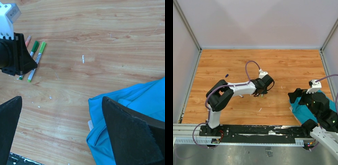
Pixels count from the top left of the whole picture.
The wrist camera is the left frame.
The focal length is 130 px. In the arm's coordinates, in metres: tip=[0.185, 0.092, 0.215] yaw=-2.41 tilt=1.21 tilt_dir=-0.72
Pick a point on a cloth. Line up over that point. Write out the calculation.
Cloth: pixel (151, 101)
Spot straight below the gripper: (84, 114)
Offset right in the image ≈ 0.141 m
Offset up in the image ≈ 0.018 m
Image right, in the arm's axes = (cos(yaw), sin(yaw)) = (cos(-2.41), sin(-2.41)) = (-0.744, -0.668)
Image up, in the arm's axes = (-sin(yaw), cos(yaw)) = (0.668, -0.744)
Move = offset right × image right + offset up × image up = 0.141 × (-0.744, -0.668) + 0.018 × (0.668, -0.744) = (-0.093, -0.108) m
Target = tip + move = (0.185, 0.092) + (-0.093, -0.108) = (0.092, -0.016) m
Length of the move = √((-0.093)² + (-0.108)²) = 0.143 m
Lined up to begin with (within 0.02 m)? 0.143 ≥ 0.02, so no
